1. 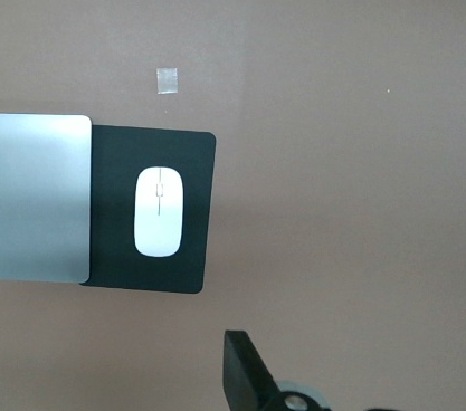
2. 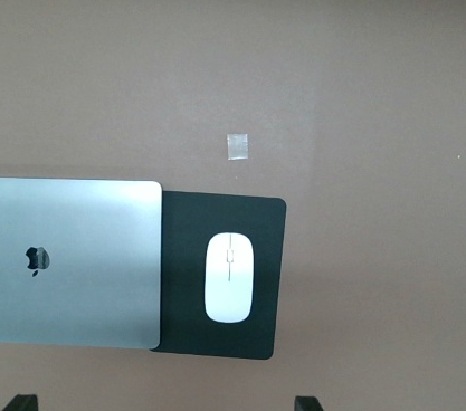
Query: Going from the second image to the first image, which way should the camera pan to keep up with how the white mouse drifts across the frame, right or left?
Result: left
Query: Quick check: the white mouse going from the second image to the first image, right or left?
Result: left
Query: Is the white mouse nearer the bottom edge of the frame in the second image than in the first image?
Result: yes
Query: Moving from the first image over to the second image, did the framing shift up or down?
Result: up
